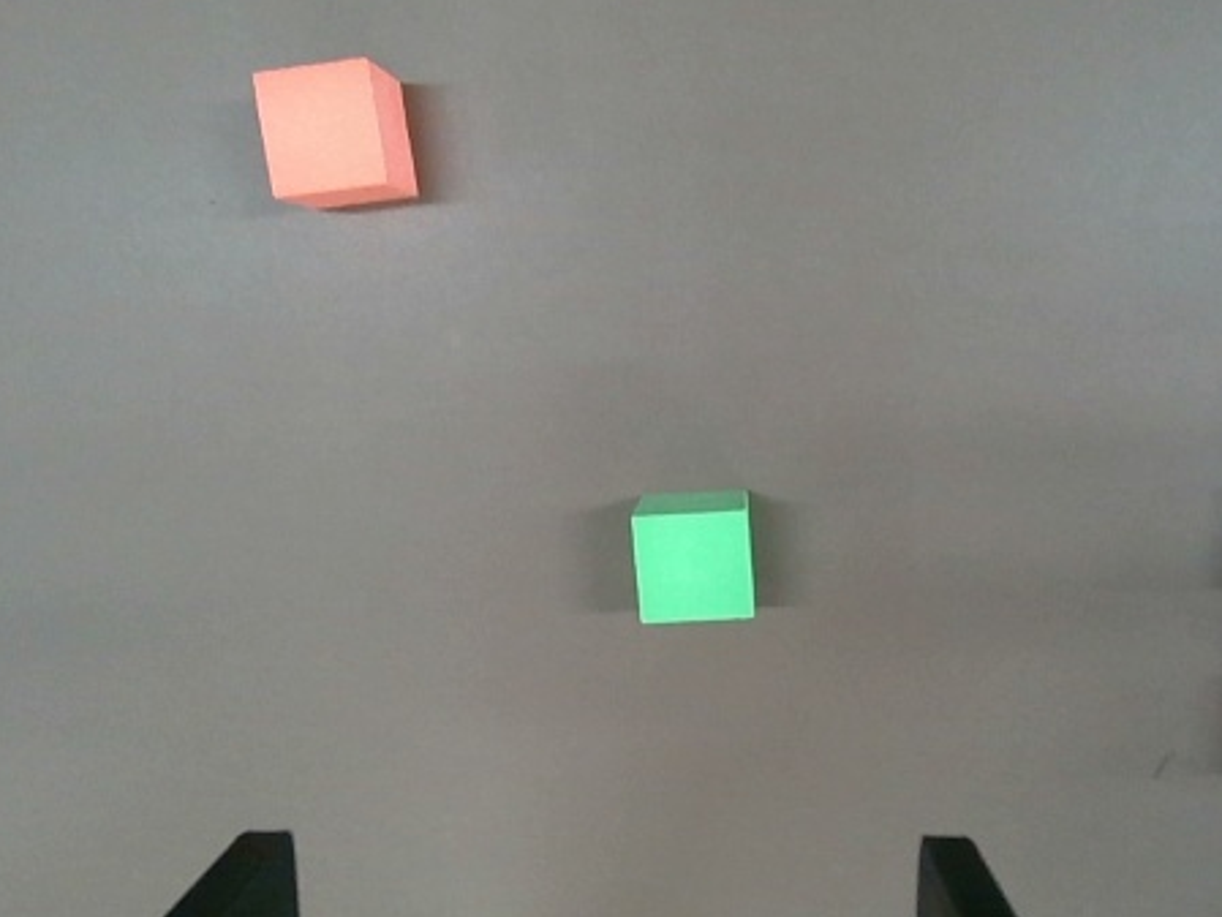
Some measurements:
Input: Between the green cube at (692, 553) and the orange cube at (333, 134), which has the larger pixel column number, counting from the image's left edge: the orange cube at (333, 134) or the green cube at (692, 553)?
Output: the green cube
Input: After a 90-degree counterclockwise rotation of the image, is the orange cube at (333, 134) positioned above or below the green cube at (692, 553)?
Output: below
